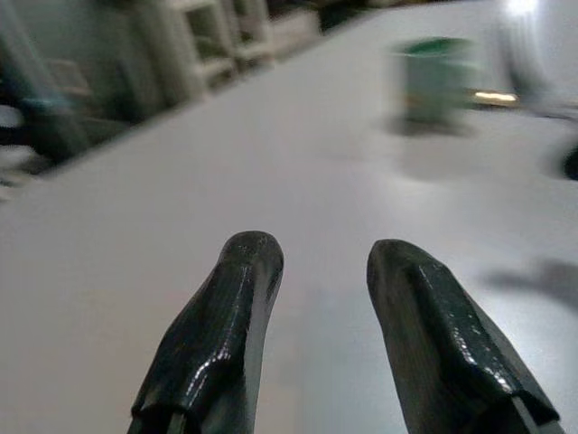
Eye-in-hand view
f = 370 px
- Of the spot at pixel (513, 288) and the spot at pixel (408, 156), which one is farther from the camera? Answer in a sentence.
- Between the spot at pixel (408, 156) and the spot at pixel (513, 288), the object deeper in the scene is the spot at pixel (408, 156).
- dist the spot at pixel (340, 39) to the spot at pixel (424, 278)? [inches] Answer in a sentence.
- Measured in 3D, the distance from the spot at pixel (340, 39) to the spot at pixel (424, 278) is 38.1 inches.
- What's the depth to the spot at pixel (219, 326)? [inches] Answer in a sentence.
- The spot at pixel (219, 326) lies at roughly 2.4 inches from the camera.
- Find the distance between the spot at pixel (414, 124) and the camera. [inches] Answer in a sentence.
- In camera coordinates, the spot at pixel (414, 124) has a depth of 17.1 inches.
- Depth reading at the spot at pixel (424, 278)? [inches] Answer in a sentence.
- Looking through the camera, the spot at pixel (424, 278) is about 2.8 inches away.
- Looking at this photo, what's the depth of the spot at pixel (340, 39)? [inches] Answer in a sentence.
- The spot at pixel (340, 39) has a depth from the camera of 36.1 inches.
